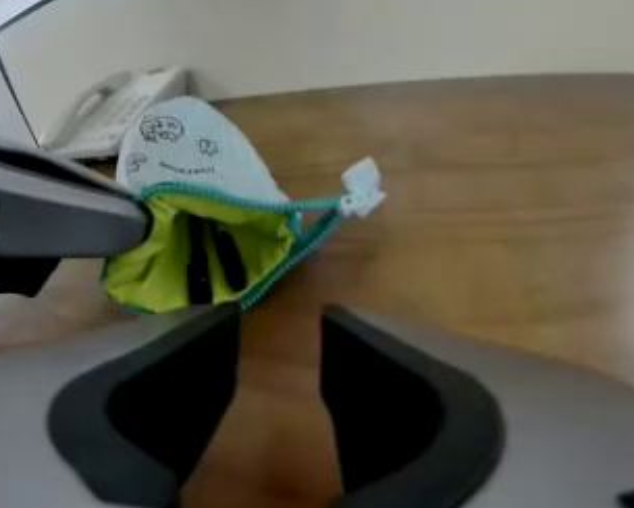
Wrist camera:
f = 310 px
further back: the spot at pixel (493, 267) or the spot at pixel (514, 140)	the spot at pixel (514, 140)
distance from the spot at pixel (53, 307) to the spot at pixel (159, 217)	0.142 metres
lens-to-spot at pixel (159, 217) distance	0.140 metres
